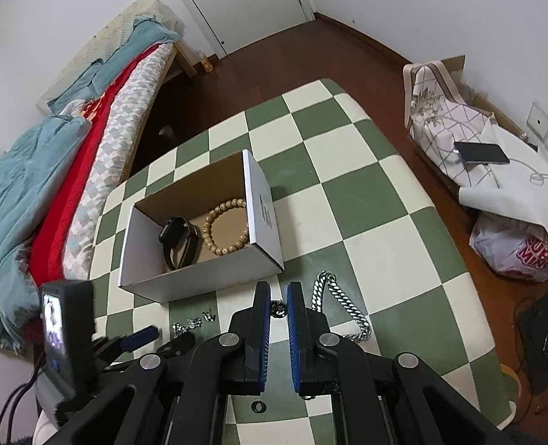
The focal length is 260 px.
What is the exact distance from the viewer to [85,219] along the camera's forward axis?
50.9cm

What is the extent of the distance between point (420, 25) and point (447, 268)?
1.03 meters

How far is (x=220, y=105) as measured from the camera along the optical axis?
4.695ft

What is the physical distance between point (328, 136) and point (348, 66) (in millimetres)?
1179

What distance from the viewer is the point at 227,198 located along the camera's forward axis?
33.2 centimetres

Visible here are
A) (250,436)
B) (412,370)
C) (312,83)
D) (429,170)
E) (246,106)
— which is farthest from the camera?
(246,106)

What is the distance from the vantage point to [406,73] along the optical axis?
0.54 metres

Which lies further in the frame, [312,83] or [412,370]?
[312,83]

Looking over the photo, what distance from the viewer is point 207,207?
0.34 m

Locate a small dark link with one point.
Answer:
[280, 308]

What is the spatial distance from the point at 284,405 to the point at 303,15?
8.270 feet

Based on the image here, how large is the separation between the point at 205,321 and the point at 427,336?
232 mm

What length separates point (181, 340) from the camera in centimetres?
22.9

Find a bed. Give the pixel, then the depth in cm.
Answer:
(73,174), 62.1 cm

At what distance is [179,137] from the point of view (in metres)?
1.42

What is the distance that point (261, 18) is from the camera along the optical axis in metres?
1.68

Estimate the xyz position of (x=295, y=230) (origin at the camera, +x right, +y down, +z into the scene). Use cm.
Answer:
(2.4, 0.9, 28.3)

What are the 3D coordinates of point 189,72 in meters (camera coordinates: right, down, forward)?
(-0.761, -1.336, 1.910)

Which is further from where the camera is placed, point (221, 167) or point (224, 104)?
point (224, 104)
